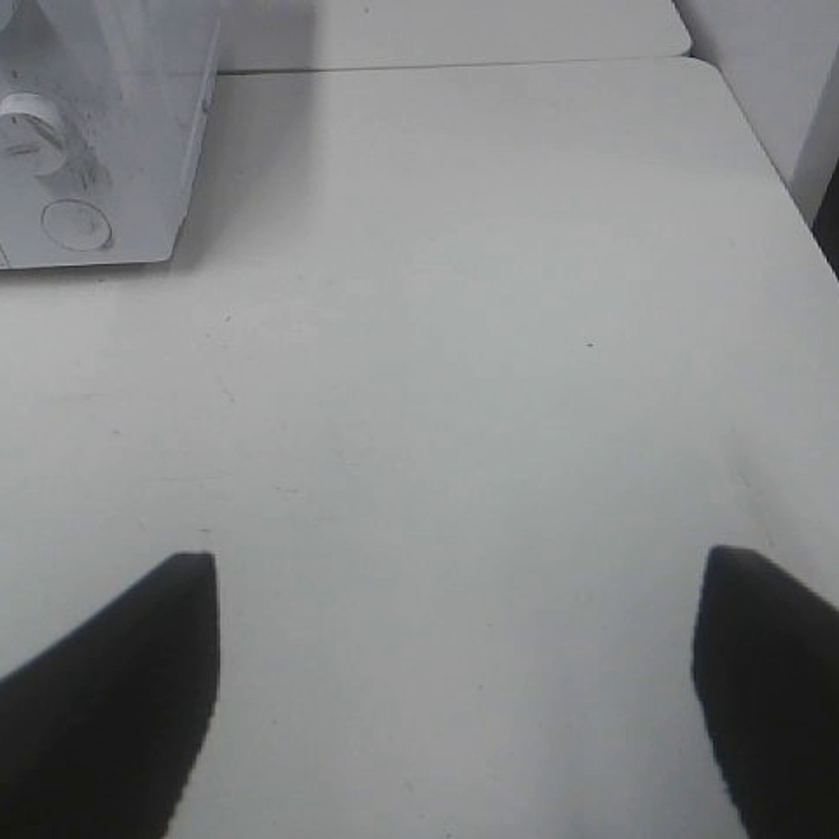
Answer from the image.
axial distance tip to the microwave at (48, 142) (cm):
35.1
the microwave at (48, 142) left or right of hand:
left
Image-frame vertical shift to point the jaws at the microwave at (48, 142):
up
